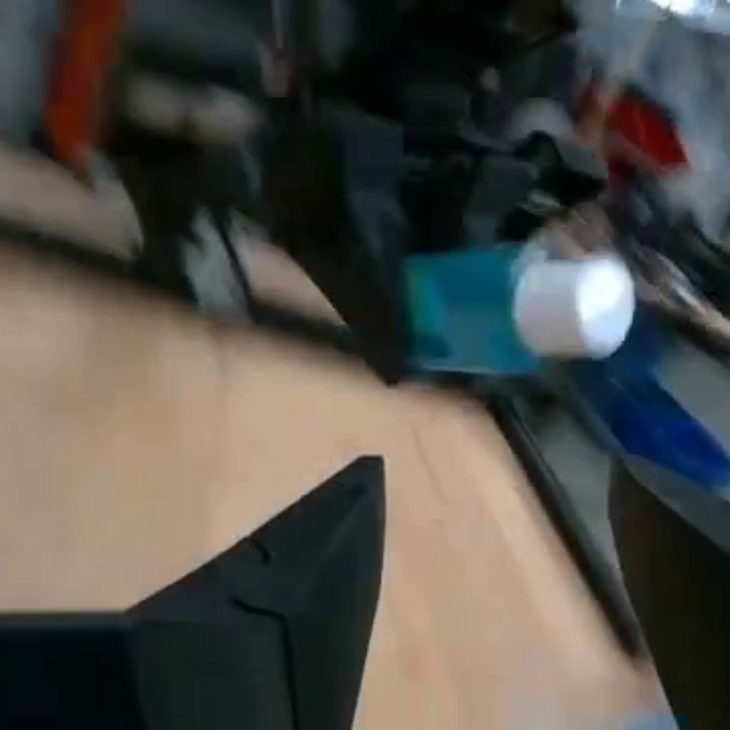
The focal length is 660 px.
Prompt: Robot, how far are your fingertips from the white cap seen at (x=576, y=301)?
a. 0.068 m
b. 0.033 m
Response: a

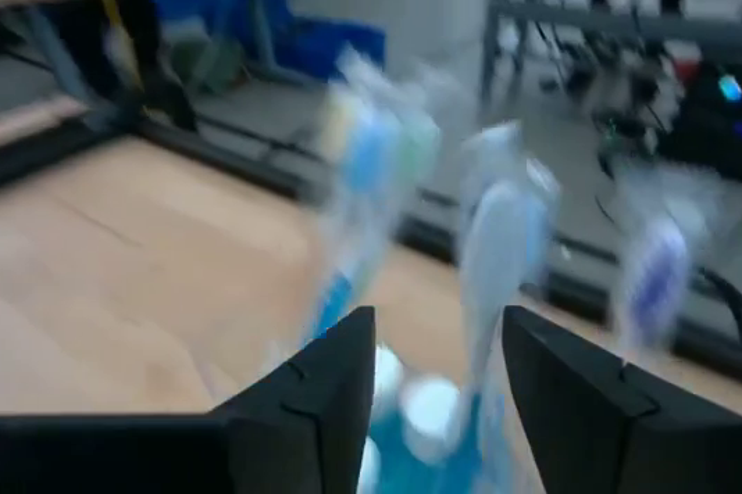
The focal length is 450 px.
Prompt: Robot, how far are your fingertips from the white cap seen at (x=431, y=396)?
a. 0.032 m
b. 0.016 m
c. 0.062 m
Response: c

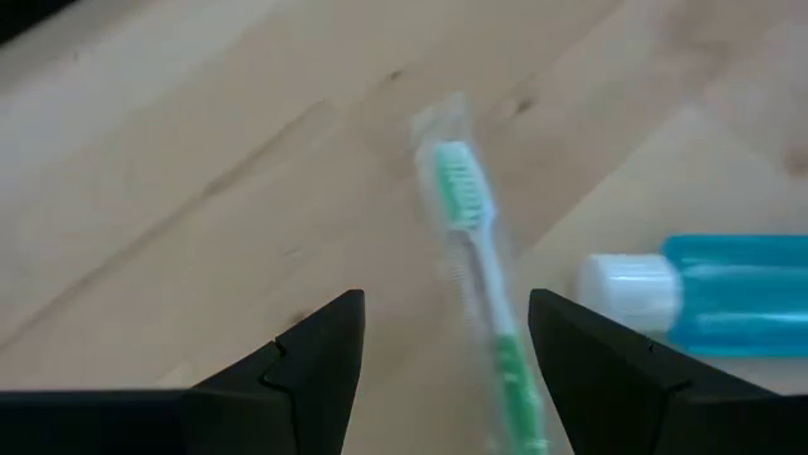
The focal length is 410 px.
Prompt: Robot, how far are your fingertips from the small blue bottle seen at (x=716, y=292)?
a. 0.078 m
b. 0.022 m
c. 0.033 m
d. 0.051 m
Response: a

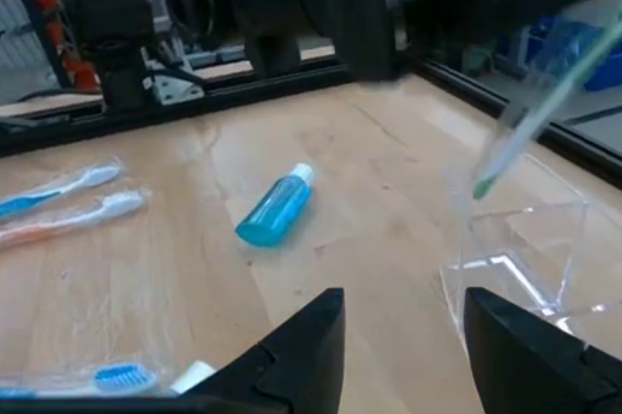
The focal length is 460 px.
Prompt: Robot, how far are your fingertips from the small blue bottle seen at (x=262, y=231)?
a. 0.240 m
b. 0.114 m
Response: a

